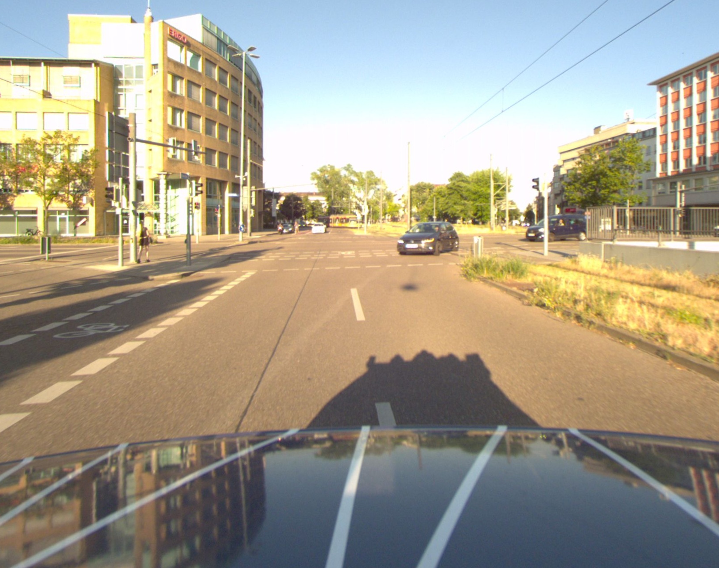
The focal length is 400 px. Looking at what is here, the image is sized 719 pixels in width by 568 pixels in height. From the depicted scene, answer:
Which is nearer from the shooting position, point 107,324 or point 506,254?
point 107,324

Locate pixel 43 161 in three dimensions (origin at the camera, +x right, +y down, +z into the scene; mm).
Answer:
(-34957, -13622, 43856)

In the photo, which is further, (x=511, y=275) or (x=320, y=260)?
(x=320, y=260)

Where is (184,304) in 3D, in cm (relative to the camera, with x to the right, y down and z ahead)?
(-378, 39, 897)

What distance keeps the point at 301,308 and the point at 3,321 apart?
5.68 meters

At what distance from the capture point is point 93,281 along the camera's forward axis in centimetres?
1333

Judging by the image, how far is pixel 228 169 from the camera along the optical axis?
50212 millimetres

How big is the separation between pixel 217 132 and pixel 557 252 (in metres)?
42.8

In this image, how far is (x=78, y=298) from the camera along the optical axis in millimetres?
10347

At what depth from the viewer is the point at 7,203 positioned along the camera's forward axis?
146 feet

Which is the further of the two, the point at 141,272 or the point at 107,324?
the point at 141,272

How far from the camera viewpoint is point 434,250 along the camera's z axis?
17129 millimetres

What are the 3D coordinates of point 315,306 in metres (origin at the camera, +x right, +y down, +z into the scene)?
(-0.87, 0.40, 8.29)

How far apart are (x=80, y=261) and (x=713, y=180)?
220ft

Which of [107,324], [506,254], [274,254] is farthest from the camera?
[274,254]

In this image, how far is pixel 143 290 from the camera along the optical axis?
1112 centimetres

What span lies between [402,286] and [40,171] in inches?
2020

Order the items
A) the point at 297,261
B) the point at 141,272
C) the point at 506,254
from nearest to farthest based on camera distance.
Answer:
the point at 141,272, the point at 297,261, the point at 506,254

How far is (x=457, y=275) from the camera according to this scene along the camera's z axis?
1178 cm

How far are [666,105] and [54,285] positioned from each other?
242 ft

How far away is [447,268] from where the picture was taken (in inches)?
532

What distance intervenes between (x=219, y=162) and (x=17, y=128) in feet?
70.2

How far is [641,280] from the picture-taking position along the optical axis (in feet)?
32.1
